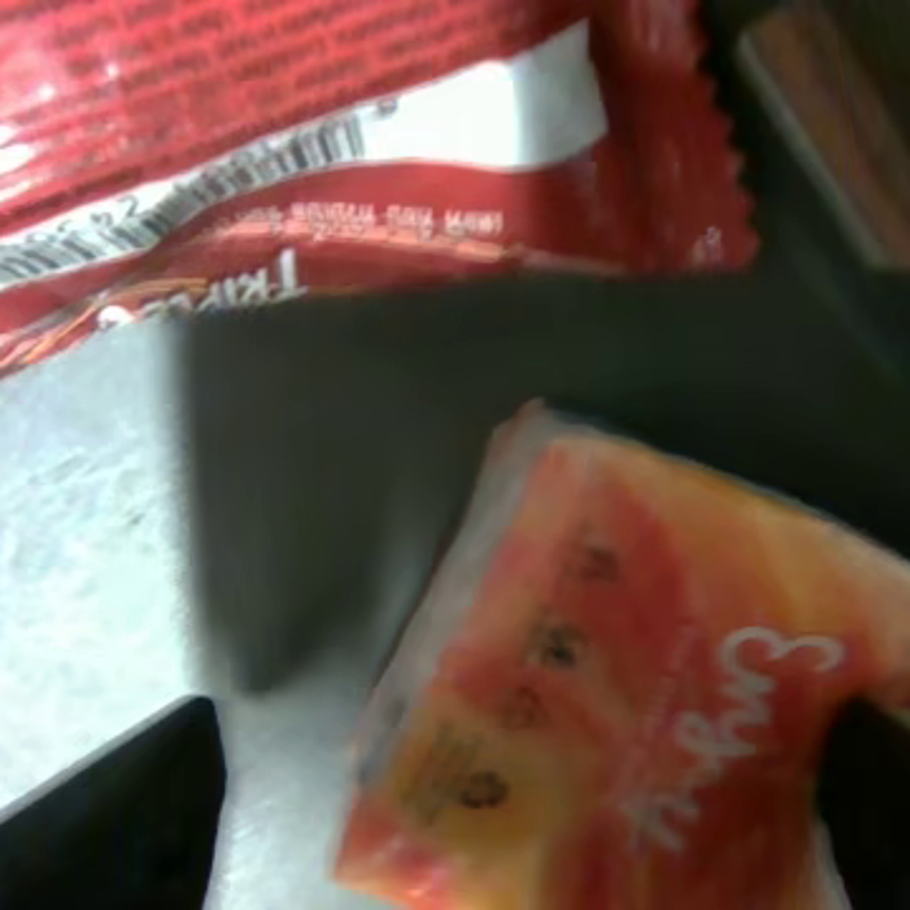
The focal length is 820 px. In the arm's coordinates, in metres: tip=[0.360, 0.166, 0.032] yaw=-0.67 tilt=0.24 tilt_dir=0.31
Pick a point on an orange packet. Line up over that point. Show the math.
Orange packet: pixel (688, 661)
Going straight down, the gripper lands at: (509, 746)
Gap right in the image ≈ 0.017 m
Gap up in the image ≈ 0.016 m
Image right, in the arm's axes = (cos(yaw), sin(yaw)) = (cos(-0.67), sin(-0.67)) = (0.784, -0.621)
Image up, in the arm's axes = (-sin(yaw), cos(yaw)) = (0.621, 0.784)
Move = gap right · image right + gap up · image up = 0.017 · (0.784, -0.621) + 0.016 · (0.621, 0.784) = (0.023, 0.002) m
New position = tip + move = (0.360, 0.166) + (0.023, 0.002) = (0.383, 0.168) m
Length of the move = √(0.023² + 0.002²) = 0.023 m
Lined up to begin with (within 0.02 m)? 0.023 ≥ 0.02, so no
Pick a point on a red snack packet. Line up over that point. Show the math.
Red snack packet: pixel (160, 152)
Going straight down, the gripper lands at: (509, 746)
Gap right in the image ≈ -0.031 m
Gap up in the image ≈ 0.063 m
Image right, in the arm's axes = (cos(yaw), sin(yaw)) = (cos(-0.67), sin(-0.67)) = (0.784, -0.621)
Image up, in the arm's axes = (-sin(yaw), cos(yaw)) = (0.621, 0.784)
Move = gap right · image right + gap up · image up = -0.031 · (0.784, -0.621) + 0.063 · (0.621, 0.784) = (0.015, 0.069) m
New position = tip + move = (0.360, 0.166) + (0.015, 0.069) = (0.375, 0.235) m
Length of the move = √(0.015² + 0.069²) = 0.071 m
Lined up to begin with (within 0.02 m)? 0.071 ≥ 0.02, so no
